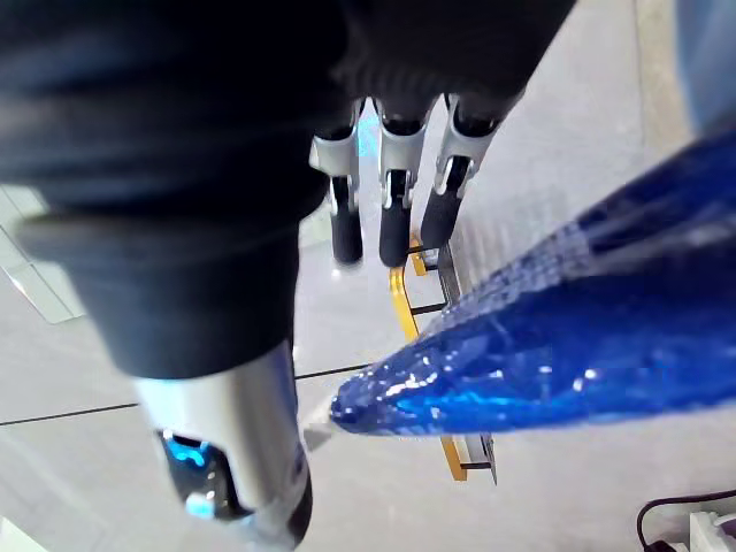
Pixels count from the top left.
<question>How far does the tube at 551,345 sit from the spot at 430,99? No need to be exact.</question>
<answer>~60mm</answer>
<question>Is the distance from the camera to the tube at 551,345 smaller than the distance from the camera to the spot at 235,466? Yes or no?</question>
<answer>yes</answer>
<question>Give me the depth of the spot at 579,432. No need to be exact.</question>
<answer>~500mm</answer>
<question>How far does the camera sit from the spot at 306,330? No need to be exact.</question>
<answer>~515mm</answer>
<question>Tell me how far into the scene the spot at 581,334 sits, measured from the camera. No need to be exact.</question>
<answer>~54mm</answer>
<question>What is the distance between the spot at 315,300 and the spot at 457,115, measured point to point? No need to be exact.</question>
<answer>~394mm</answer>
<question>Camera-to-spot at 457,115 range? No need to be exact.</question>
<answer>~112mm</answer>
